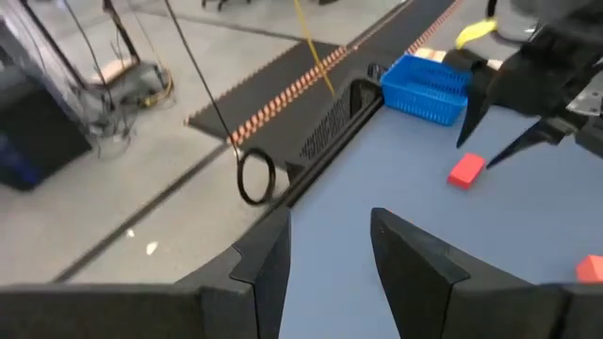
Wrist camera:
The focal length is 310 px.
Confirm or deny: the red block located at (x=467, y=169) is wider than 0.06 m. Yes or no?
No
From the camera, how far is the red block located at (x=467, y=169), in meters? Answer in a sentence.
The red block located at (x=467, y=169) sits 0.441 m from the camera.
